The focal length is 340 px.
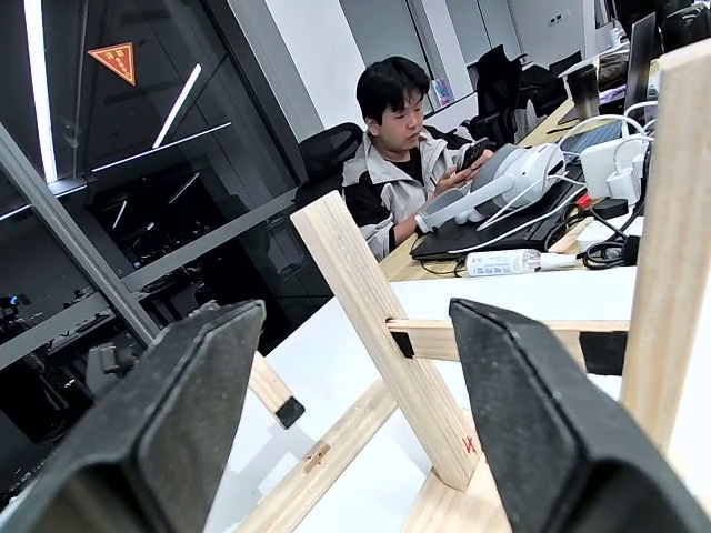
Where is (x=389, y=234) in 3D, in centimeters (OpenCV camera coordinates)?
(10.7, -16.1, 103.7)

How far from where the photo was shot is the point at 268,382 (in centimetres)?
29.7

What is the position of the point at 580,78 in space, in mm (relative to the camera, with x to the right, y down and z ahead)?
(720, -666, 1071)

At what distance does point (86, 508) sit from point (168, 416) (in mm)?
15

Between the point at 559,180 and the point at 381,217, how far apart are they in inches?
20.38

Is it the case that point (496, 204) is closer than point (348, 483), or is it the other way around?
point (348, 483)

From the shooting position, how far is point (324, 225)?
21.2 centimetres

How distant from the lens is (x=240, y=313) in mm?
88

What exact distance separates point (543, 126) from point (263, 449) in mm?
1535

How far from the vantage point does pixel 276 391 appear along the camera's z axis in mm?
297

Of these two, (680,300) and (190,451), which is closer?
(190,451)

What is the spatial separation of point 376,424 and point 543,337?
293 mm

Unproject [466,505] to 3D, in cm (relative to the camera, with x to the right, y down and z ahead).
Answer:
(7.1, 14.0, 21.6)

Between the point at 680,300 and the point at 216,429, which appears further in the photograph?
the point at 680,300

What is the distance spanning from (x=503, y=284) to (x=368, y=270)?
12.32 inches

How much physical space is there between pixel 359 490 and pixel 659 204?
28.6 cm

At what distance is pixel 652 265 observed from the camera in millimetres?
114

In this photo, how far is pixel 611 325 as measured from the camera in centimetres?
14.0

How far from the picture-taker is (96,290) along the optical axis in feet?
3.940

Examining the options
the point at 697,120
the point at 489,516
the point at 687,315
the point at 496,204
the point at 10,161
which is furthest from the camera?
the point at 10,161

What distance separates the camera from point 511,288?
1.489 ft

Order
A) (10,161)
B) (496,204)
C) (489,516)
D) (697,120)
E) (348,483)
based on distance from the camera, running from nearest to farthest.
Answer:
(697,120), (489,516), (348,483), (496,204), (10,161)

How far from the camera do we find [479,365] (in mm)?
84
